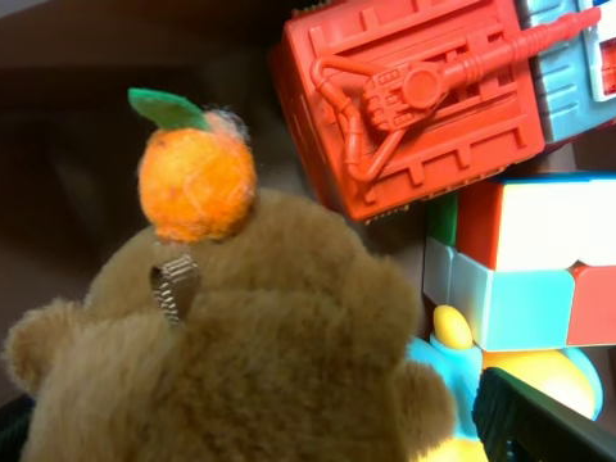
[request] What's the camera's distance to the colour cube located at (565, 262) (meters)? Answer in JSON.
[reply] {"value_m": 0.121}
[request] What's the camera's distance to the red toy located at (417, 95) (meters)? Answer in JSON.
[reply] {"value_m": 0.092}
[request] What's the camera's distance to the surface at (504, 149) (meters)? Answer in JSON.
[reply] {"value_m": 0.101}
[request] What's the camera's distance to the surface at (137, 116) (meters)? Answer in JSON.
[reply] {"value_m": 0.147}
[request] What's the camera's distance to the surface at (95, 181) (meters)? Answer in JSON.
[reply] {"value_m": 0.151}
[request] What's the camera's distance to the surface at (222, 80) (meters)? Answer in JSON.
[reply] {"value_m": 0.147}
